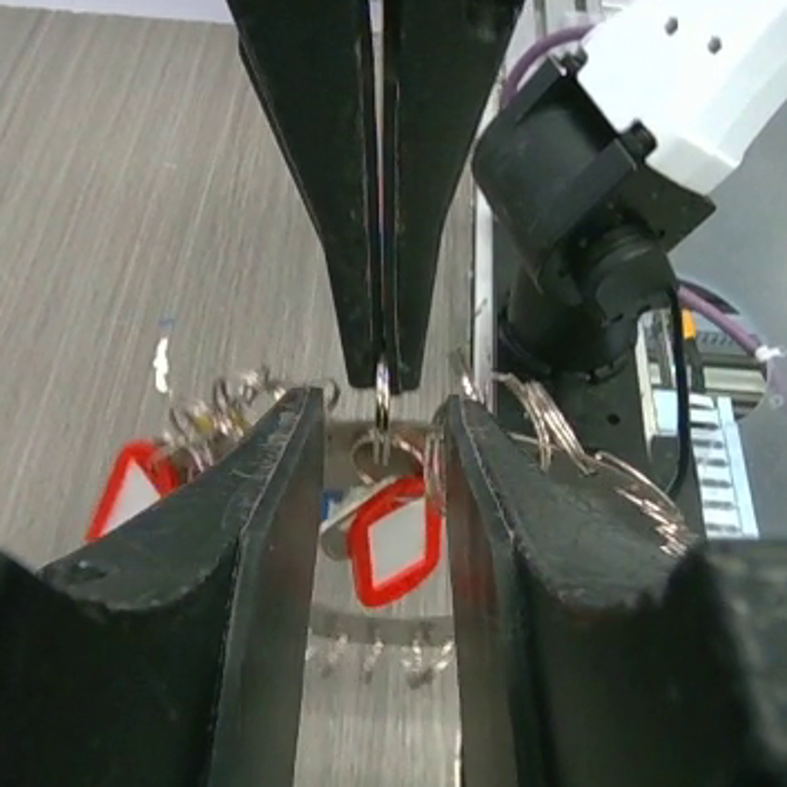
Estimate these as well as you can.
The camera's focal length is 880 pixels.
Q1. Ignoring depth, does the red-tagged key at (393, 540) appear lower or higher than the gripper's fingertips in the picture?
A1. lower

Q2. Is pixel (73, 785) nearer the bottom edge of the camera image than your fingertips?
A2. yes

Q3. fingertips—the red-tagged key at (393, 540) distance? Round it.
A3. 5 centimetres

